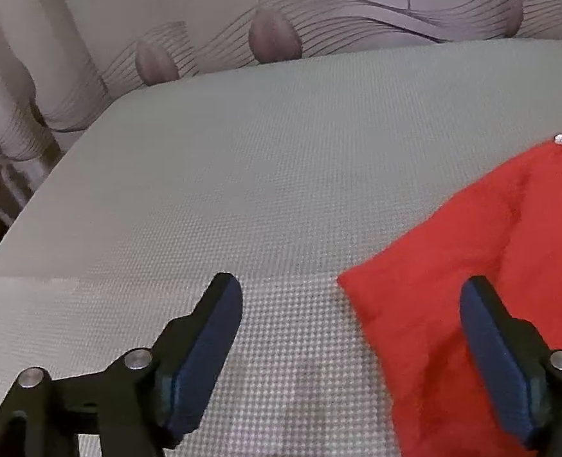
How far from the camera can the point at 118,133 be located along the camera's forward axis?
395mm

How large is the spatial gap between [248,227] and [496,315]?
176 millimetres

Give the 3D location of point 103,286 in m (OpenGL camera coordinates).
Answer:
(-0.119, -0.041, -0.244)

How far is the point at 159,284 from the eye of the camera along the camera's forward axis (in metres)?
0.233

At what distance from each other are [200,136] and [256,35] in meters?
0.143

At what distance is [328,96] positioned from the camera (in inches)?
12.83

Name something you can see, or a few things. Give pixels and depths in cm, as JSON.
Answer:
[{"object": "grey checked table", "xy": [219, 191], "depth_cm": 27.7}]

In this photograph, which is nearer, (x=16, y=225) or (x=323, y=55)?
(x=16, y=225)

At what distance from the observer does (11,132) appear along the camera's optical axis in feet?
1.681

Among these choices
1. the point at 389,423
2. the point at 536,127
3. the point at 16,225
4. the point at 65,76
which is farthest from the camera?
the point at 65,76

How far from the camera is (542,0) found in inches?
10.74

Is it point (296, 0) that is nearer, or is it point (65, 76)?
point (296, 0)

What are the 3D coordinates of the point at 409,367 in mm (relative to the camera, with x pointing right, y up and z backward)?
(50, -58, -150)

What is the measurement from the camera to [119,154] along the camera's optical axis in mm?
361

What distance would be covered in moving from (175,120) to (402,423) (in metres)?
0.333

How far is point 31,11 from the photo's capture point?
1.241 ft

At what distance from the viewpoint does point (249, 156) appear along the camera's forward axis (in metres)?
0.295
